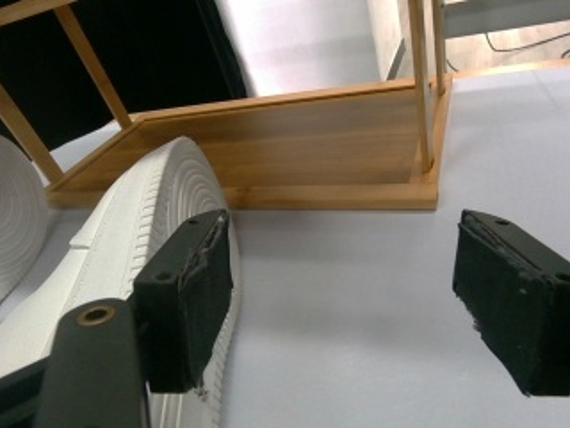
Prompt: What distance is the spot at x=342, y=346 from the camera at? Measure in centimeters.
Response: 21.1

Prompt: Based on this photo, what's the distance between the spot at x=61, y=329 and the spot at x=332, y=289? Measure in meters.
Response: 0.193

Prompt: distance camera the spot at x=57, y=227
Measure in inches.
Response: 16.7

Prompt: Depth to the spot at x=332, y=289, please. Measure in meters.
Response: 0.244

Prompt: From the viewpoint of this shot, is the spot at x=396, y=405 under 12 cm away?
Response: No

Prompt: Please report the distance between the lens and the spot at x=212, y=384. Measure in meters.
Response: 0.195

